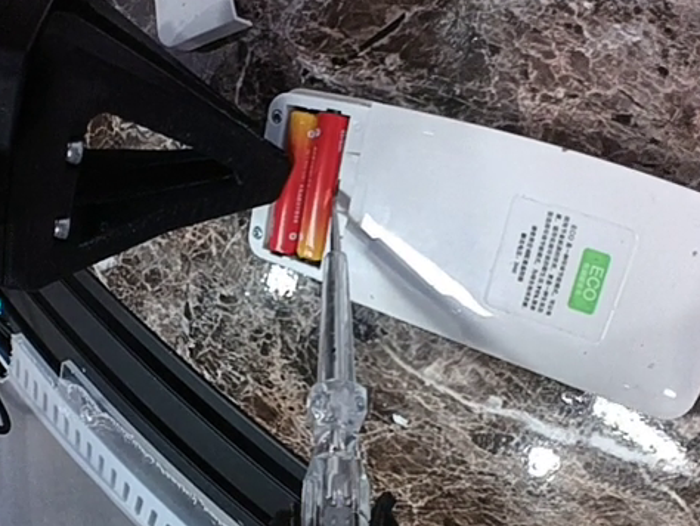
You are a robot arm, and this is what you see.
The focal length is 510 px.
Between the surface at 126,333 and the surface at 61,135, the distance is 14cm.
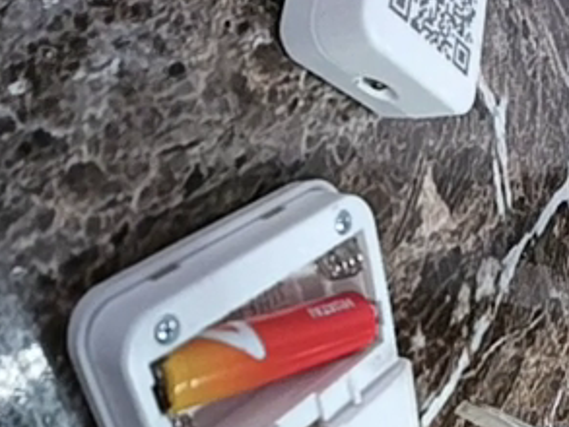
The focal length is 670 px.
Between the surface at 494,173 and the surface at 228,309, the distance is 11cm.
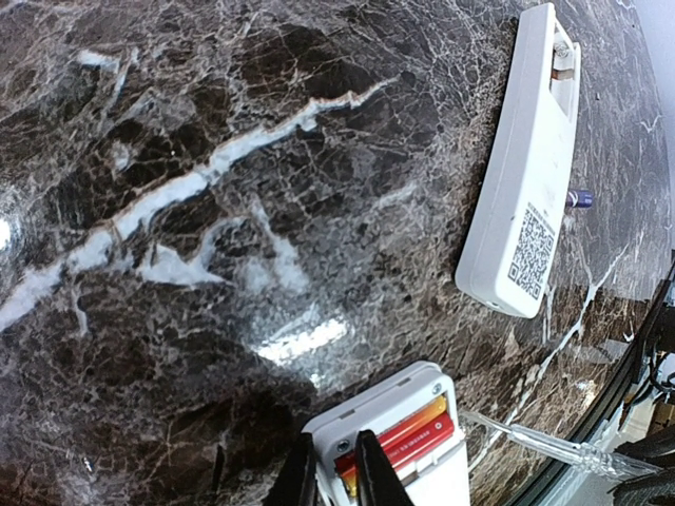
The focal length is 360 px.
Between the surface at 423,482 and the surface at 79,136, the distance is 14cm.
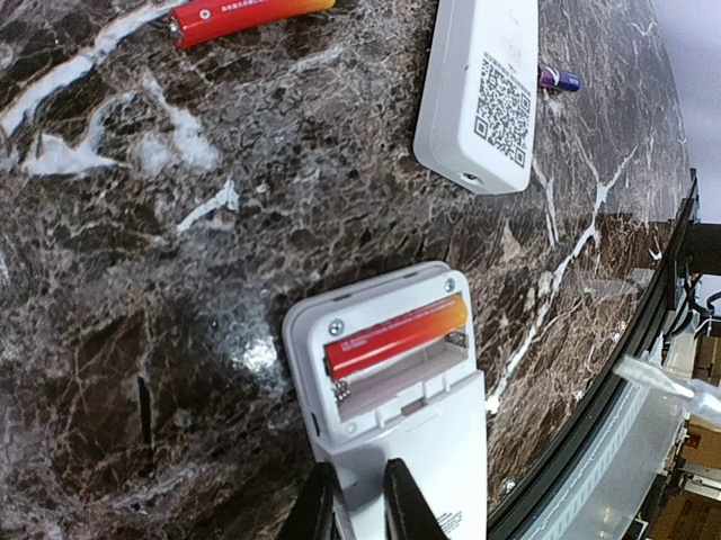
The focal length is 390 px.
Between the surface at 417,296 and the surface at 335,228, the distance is 3cm.
